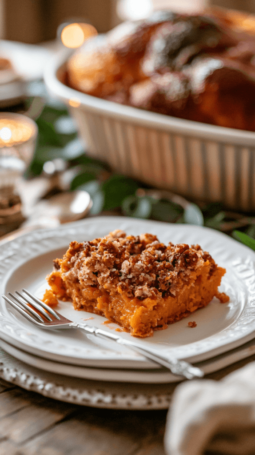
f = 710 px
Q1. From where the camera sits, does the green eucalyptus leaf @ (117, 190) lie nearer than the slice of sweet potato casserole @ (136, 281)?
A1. no

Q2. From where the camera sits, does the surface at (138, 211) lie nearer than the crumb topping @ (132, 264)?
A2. no

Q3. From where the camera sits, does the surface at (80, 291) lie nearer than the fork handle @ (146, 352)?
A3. no

